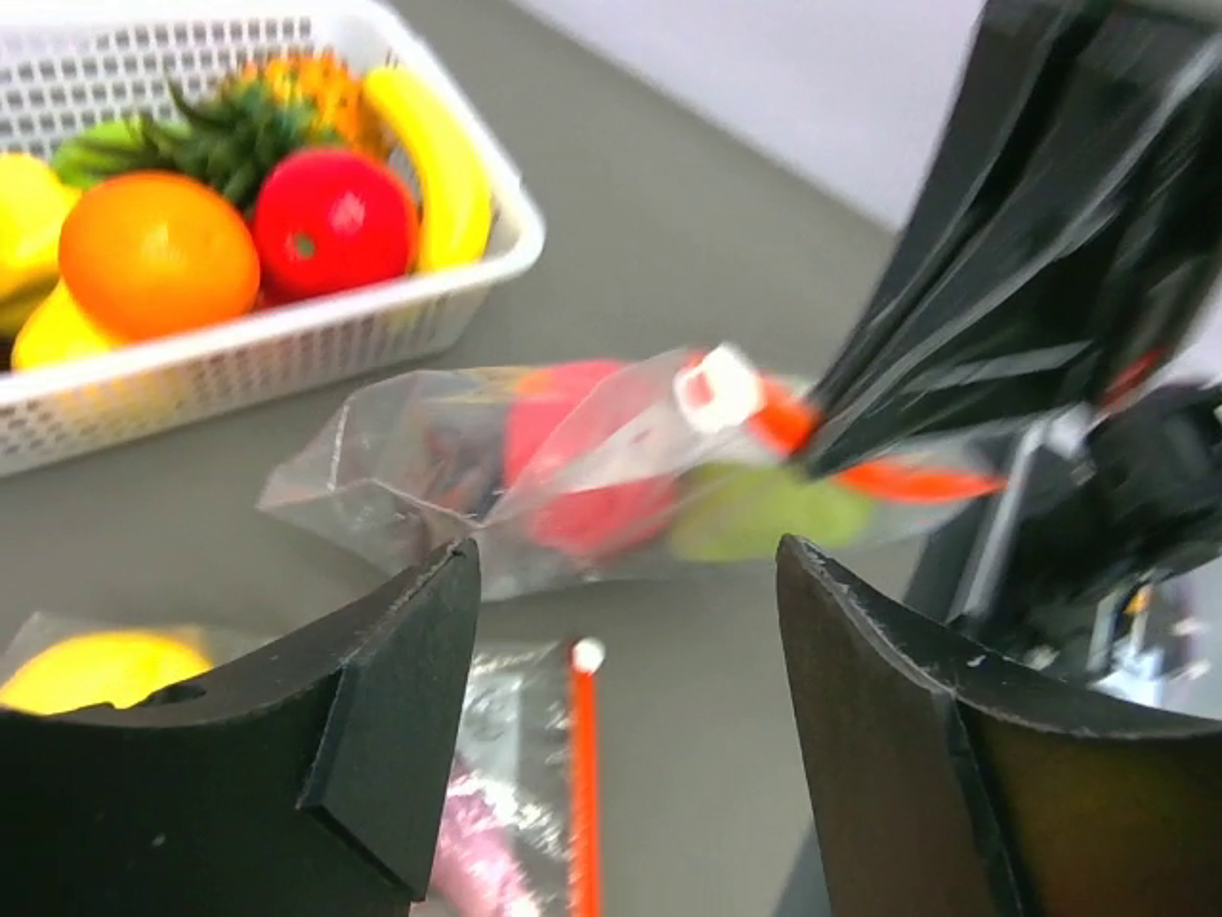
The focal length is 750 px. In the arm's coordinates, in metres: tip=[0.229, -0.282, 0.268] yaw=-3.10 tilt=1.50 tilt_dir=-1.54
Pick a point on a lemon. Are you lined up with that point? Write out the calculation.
Lemon: pixel (111, 667)
Where the gripper would land, going straight down: (512, 798)
Gap right in the picture ≈ -0.157 m
Gap up in the picture ≈ 0.024 m
Picture right, in the arm's axes = (cos(yaw), sin(yaw)) = (cos(-3.10), sin(-3.10)) = (-0.999, -0.042)
Picture up, in the arm's axes = (-sin(yaw), cos(yaw)) = (0.042, -0.999)
Move = gap right × picture right + gap up × picture up = -0.157 × (-0.999, -0.042) + 0.024 × (0.042, -0.999) = (0.158, -0.017) m
Goal = tip + move = (0.229, -0.282) + (0.158, -0.017) = (0.387, -0.299) m
Length of the move = √(0.158² + (-0.017)²) = 0.159 m
Lined up (within 0.02 m)? 0.159 ≥ 0.02, so no
